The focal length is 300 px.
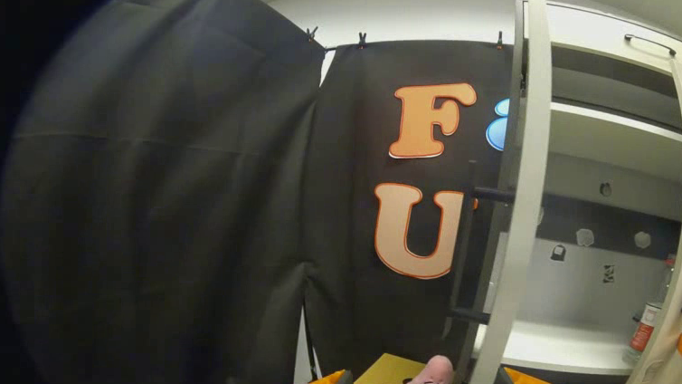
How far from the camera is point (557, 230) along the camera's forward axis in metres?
0.511

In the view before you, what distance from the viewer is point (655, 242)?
363 mm

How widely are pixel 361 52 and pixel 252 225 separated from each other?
863 millimetres

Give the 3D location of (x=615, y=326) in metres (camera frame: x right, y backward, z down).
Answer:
(0.626, -0.372, 0.347)

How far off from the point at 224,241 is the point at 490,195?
0.690 metres

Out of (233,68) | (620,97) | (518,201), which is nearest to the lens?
(518,201)

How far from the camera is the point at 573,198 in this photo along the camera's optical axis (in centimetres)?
50.4

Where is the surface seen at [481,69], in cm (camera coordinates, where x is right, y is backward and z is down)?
(42.5, -80.8, -48.8)

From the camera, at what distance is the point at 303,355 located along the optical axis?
84.5cm

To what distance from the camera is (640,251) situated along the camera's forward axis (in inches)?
15.09

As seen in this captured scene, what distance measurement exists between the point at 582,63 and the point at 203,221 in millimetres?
925

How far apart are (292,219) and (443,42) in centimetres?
89.3

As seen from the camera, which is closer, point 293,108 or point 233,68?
point 233,68

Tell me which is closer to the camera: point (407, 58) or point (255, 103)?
point (255, 103)

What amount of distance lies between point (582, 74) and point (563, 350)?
627 millimetres

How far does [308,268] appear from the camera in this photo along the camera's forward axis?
0.897 m

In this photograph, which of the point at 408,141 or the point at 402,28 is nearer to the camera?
the point at 408,141

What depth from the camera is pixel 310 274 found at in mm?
894

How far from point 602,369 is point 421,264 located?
602 millimetres

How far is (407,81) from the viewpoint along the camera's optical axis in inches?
36.78

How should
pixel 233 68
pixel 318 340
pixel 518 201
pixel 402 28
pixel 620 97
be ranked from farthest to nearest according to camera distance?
pixel 402 28 → pixel 318 340 → pixel 233 68 → pixel 620 97 → pixel 518 201

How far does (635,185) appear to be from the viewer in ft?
1.376

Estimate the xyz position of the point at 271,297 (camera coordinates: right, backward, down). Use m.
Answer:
(-0.225, -0.804, 0.342)
